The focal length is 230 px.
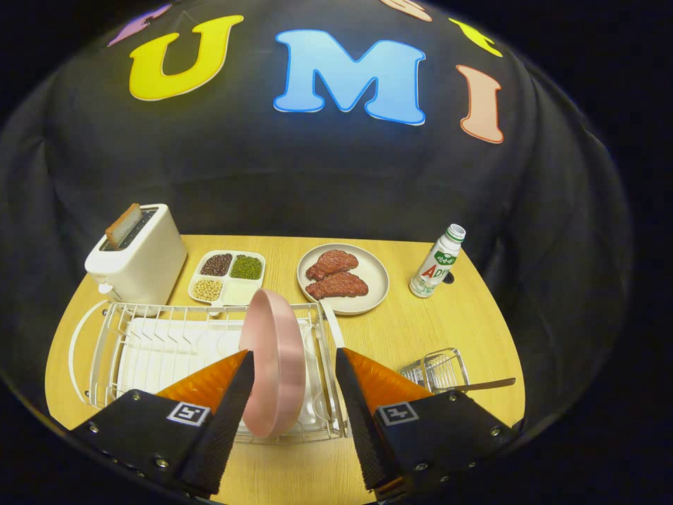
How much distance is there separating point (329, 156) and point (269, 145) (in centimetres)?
14.0

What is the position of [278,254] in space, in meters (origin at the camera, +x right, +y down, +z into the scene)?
(-0.140, 0.004, 0.547)

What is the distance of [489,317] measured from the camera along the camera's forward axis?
1.515ft

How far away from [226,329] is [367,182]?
49.2 cm

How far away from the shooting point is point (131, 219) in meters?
0.306

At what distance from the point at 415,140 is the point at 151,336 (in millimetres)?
752

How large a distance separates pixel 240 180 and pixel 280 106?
0.756 ft

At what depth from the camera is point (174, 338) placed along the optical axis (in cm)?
30.7

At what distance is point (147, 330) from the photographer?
29.6 centimetres

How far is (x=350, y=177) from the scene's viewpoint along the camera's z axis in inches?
21.23

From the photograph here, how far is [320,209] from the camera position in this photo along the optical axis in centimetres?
59.3

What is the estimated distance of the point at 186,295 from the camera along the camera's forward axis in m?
0.396

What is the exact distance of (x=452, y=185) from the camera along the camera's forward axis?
1.886ft

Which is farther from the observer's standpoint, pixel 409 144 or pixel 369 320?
pixel 409 144

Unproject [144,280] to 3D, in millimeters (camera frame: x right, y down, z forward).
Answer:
(-331, 54, 295)

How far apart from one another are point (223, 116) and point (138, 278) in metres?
0.426

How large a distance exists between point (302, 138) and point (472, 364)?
662mm

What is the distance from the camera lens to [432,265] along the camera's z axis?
0.430 metres

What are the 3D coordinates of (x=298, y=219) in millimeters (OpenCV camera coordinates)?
(-101, -102, 608)

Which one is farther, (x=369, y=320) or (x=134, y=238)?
(x=369, y=320)
